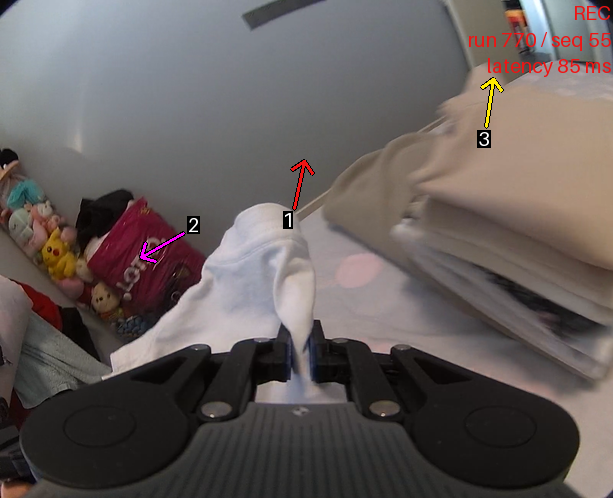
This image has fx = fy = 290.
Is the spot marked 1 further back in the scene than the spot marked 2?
yes
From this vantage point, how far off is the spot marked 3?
231 millimeters
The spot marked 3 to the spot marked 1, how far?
1112 millimeters
